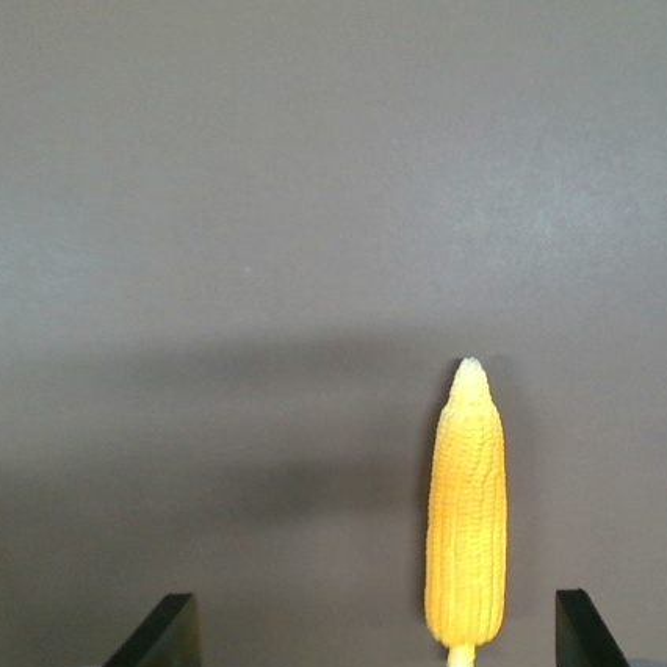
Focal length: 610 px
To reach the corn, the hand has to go right.
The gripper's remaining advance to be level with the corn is 205 millimeters.
